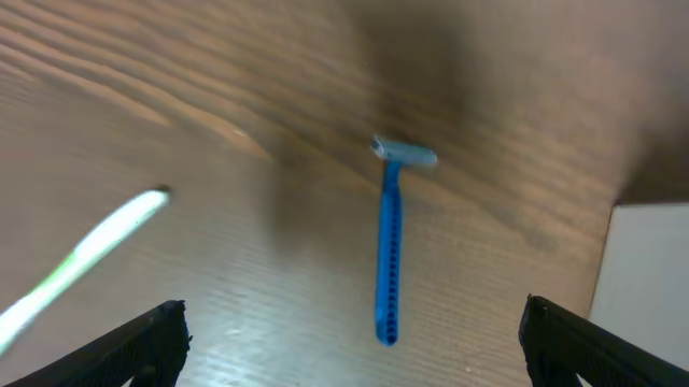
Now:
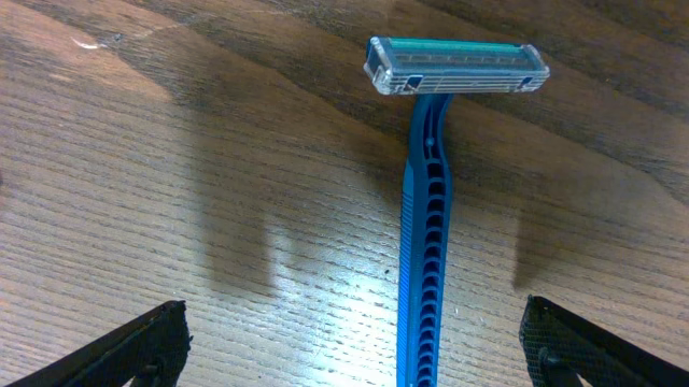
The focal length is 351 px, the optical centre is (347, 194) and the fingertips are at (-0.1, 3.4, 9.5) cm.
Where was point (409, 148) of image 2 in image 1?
[385, 186]
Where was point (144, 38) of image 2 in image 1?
[266, 131]
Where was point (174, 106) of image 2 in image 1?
[277, 165]
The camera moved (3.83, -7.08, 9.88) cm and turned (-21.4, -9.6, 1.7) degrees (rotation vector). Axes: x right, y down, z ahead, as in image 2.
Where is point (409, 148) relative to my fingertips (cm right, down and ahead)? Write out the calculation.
In image 1: (385, 186)
Lens distortion: small
With the camera's turn undone = (385, 186) rotated by (21.4, 9.6, -1.7) degrees = (451, 42)
Parallax in y = 42 - 148 = -106 px
Pixels from centre = 42 - 194 = -152 px
Depth = (focal length * move down - pixels from centre * move ahead) / parallax = (351 * (-7.08) - (-152) * 9.88) / (-106) = (-2485.08 - (-1501.76)) / (-106) = -983.32 / (-106) = 9.3 cm
Right of the camera = (x - centre x) * depth / focal length = (409 - 347) * 9.3 / 351 = 1.6 cm
Down from the camera = (y - centre y) * depth / focal length = (148 - 194) * 9.3 / 351 = -1.2 cm
From the fingertips = (right, down, depth) - fingertips = (1.6, -1.2, 9.3) - (-0.1, 3.4, 9.5) = (1.7, -4.6, -0.2) cm
Between the fingers? no
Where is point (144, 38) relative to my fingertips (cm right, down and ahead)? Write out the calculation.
In image 1: (266, 131)
Lens distortion: small
With the camera's turn undone = (266, 131) rotated by (21.4, 9.6, -1.7) degrees = (315, -16)
Parallax in x = 315 - 144 = 171 px
Pixels from centre = 315 - 347 = -32 px
Depth = (focal length * move right - pixels from centre * move ahead) / parallax = (351 * 3.83 - (-32) * 9.88) / 171 = (1344.33 - (-316.16)) / 171 = 1660.49 / 171 = 9.7 cm
Right of the camera = (x - centre x) * depth / focal length = (144 - 347) * 9.7 / 351 = -5.6 cm
Down from the camera = (y - centre y) * depth / focal length = (38 - 194) * 9.7 / 351 = -4.3 cm
From the fingertips = (right, down, depth) - fingertips = (-5.6, -4.3, 9.7) - (-0.1, 3.4, 9.5) = (-5.5, -7.7, 0.2) cm
Between the fingers? no
